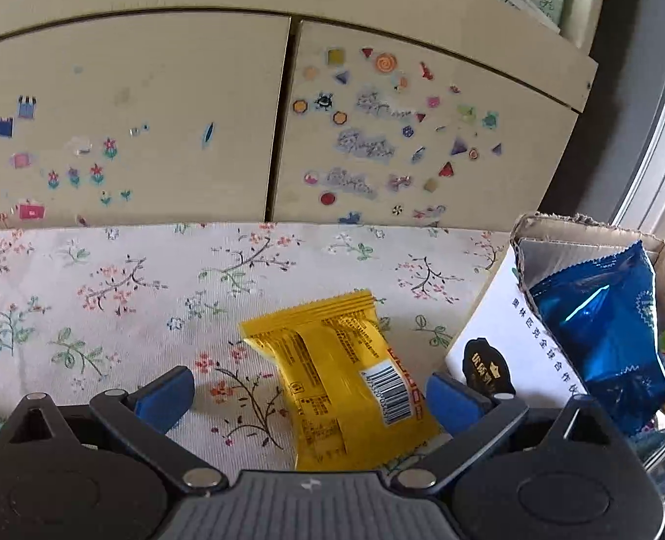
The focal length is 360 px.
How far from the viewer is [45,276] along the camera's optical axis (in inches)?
6.96

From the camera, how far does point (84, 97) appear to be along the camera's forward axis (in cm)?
17.3

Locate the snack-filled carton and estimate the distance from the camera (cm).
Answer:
(517, 340), 12.7 cm

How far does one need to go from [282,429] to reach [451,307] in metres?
0.14

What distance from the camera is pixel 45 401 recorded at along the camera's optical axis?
67 millimetres

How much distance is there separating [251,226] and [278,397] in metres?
0.14

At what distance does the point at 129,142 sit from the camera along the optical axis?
202 mm

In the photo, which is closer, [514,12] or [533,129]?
[514,12]

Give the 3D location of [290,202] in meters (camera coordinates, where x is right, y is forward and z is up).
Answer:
(-0.031, 0.264, 0.050)

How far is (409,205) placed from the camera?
0.29 m

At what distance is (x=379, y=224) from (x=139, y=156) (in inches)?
7.54

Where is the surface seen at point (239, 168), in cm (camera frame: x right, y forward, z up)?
(-6.2, 23.6, 7.0)

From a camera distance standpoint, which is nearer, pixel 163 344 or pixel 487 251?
pixel 163 344

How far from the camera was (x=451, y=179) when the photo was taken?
0.28 metres

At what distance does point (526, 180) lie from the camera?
11.85 inches

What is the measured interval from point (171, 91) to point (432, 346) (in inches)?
8.57

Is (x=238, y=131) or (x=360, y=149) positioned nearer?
(x=238, y=131)

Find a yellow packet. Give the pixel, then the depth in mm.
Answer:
(346,384), 127 mm

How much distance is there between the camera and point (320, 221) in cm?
28.1
